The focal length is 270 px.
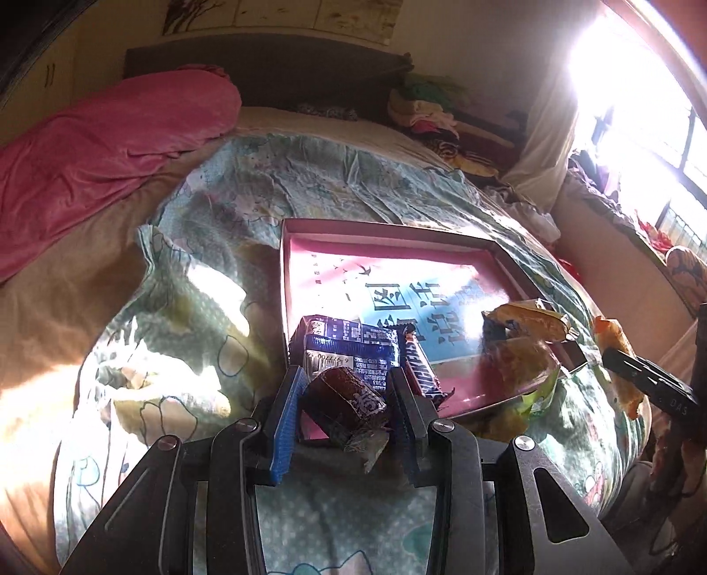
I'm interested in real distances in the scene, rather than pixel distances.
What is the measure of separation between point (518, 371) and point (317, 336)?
17.2 centimetres

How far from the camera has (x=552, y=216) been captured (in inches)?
53.93

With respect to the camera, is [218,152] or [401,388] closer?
[401,388]

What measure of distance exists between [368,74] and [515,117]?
1.084 metres

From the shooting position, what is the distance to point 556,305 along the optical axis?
1.041 feet

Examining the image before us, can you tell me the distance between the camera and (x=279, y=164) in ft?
1.546

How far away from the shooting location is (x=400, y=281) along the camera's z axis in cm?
28.0

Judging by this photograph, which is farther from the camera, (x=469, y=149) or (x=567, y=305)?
(x=469, y=149)

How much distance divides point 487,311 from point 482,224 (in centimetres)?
31.4

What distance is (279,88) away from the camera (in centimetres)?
135.4

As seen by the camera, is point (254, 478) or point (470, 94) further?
point (470, 94)

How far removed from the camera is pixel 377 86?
4.771 ft

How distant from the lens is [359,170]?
51.2 centimetres

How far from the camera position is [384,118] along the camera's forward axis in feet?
5.208

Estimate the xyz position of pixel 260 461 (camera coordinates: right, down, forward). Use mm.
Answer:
(-25, 45, 65)

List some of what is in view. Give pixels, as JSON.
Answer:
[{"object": "window", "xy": [640, 88]}]

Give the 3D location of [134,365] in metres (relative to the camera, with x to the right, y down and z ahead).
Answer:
(-0.152, 0.045, 0.147)

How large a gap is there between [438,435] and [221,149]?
575 mm
